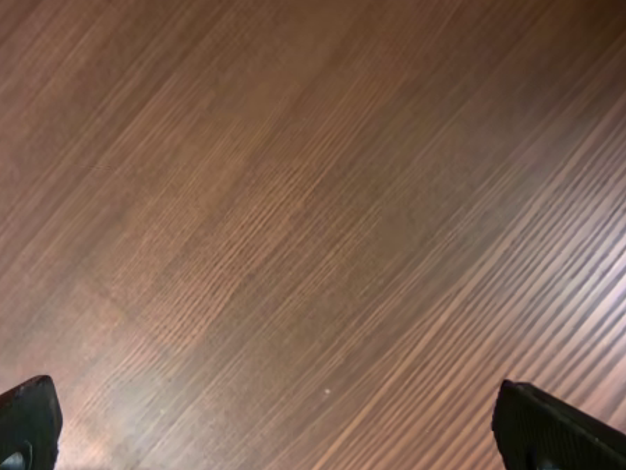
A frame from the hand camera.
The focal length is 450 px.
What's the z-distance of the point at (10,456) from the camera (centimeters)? 7.5 cm
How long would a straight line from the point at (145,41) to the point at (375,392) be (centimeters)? 30.3 cm
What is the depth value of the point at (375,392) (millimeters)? 316 mm
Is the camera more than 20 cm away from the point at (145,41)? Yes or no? yes
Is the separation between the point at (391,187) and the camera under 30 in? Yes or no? yes
